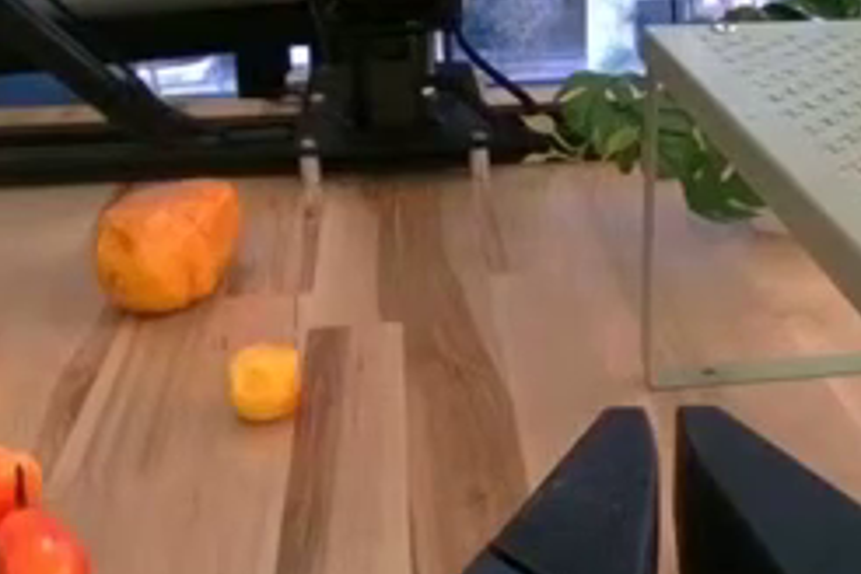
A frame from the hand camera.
the fruit at [169, 229] grip opening (meters): 0.07
